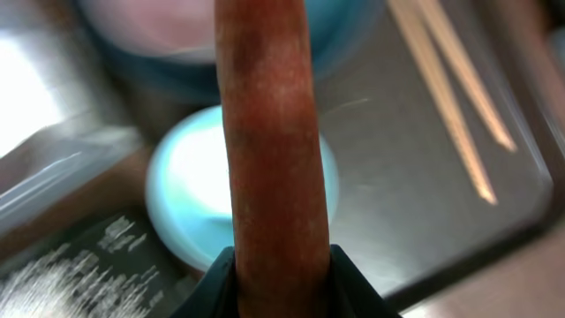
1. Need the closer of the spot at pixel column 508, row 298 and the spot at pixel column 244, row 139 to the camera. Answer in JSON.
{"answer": "spot at pixel column 244, row 139"}
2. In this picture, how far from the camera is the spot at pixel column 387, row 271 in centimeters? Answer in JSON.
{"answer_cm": 25.1}
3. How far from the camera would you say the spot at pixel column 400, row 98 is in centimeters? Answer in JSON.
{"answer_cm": 23.6}
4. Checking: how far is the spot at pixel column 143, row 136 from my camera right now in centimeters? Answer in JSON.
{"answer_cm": 23.9}
